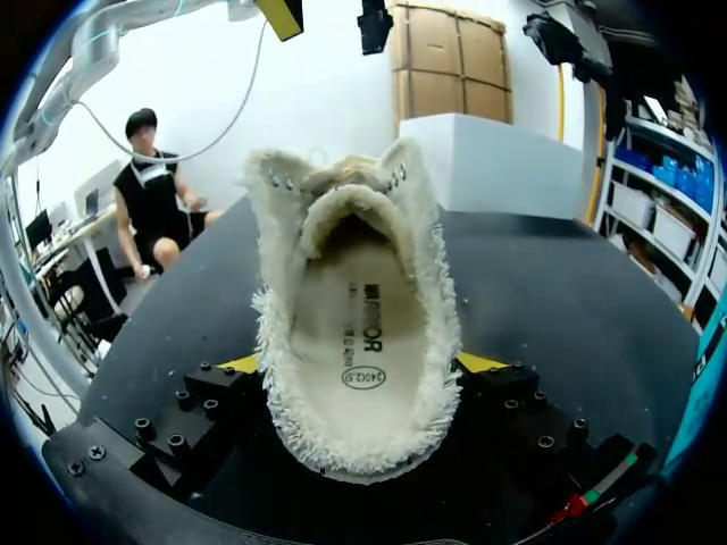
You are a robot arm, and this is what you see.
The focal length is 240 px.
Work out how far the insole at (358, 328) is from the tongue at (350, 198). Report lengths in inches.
~2.5 inches
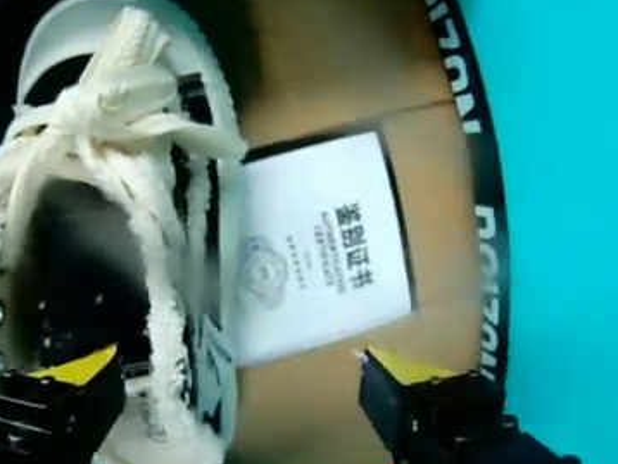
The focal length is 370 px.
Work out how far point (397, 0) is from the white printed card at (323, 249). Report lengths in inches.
~5.8 inches
